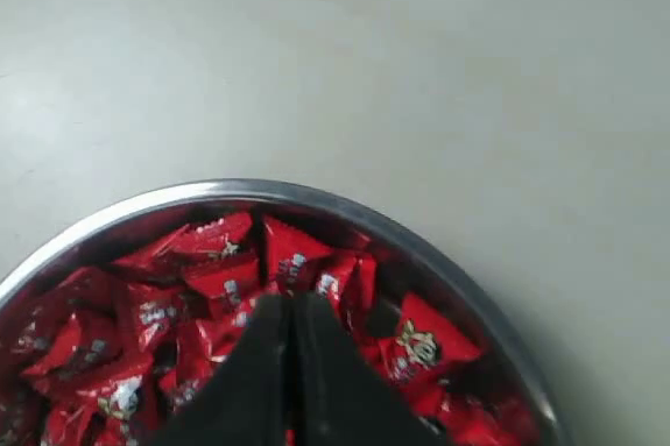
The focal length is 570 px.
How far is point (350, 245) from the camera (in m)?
0.205
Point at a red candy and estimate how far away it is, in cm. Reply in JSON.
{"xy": [293, 252], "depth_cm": 20.8}
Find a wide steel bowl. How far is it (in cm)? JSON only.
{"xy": [127, 224], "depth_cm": 21.7}
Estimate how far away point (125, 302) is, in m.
0.222
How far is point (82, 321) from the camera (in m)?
0.210
